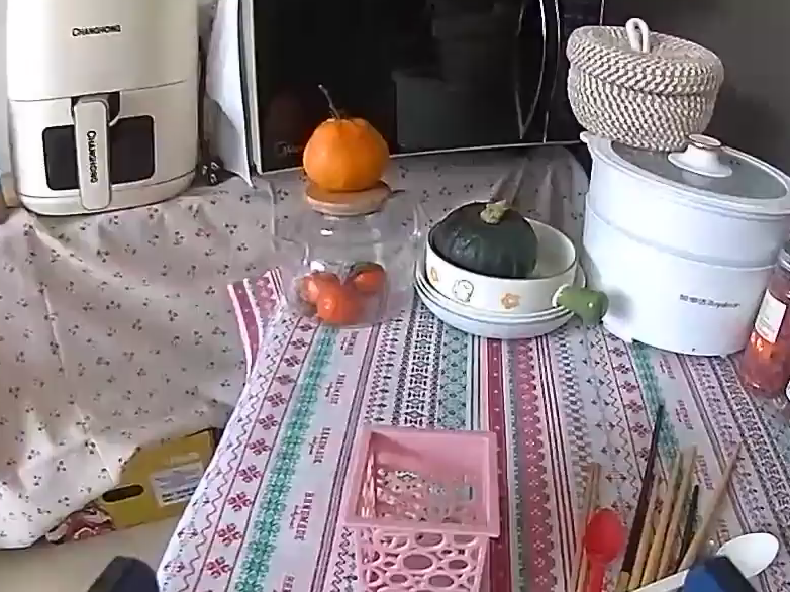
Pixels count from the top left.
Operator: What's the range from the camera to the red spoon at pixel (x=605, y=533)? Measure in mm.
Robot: 402 millimeters
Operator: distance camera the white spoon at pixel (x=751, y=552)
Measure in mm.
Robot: 381 millimeters
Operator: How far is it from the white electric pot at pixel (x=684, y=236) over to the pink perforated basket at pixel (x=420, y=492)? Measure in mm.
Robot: 332 millimeters
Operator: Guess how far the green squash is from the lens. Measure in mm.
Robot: 561 millimeters
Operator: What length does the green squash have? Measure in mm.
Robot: 101 millimeters
